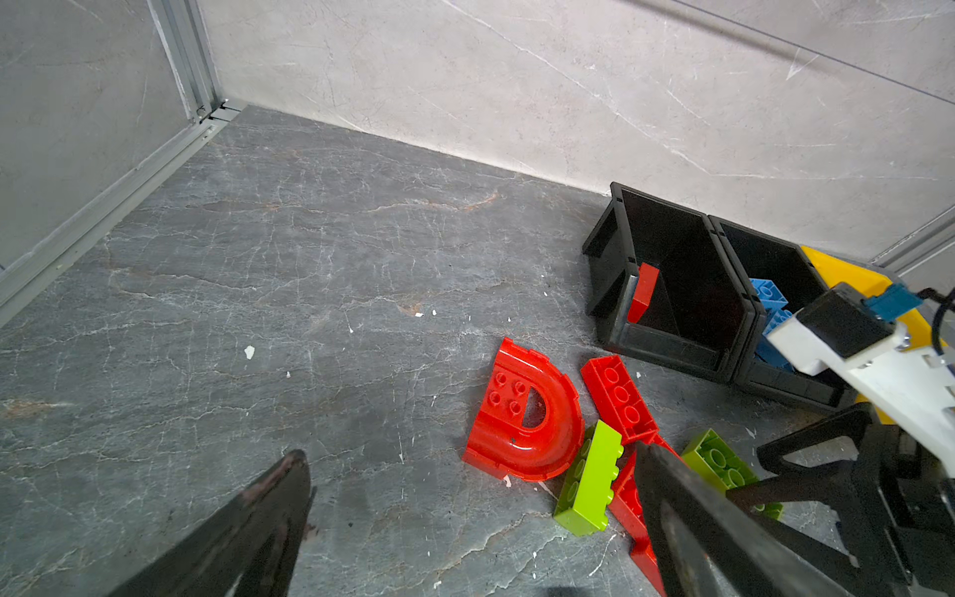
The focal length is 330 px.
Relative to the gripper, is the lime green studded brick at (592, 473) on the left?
nope
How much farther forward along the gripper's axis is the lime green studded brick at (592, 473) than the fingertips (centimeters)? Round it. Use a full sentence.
The approach-axis offset between the TCP and the lime green studded brick at (592, 473) is 8 centimeters.
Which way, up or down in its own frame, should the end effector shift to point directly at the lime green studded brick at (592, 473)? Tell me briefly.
The gripper should go down.
